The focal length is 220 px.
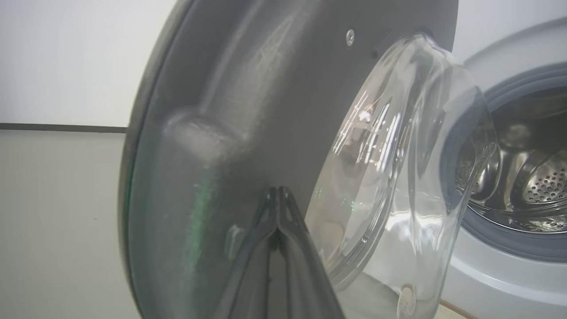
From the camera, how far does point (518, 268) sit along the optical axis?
41.2cm

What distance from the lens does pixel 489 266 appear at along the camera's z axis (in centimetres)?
44.6

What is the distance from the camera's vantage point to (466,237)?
48.1 centimetres

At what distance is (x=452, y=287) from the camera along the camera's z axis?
473 mm

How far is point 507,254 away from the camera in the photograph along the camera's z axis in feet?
1.402

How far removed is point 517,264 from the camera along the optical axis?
414 mm

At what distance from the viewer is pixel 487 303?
429 millimetres

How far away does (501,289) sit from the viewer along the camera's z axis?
1.377 feet
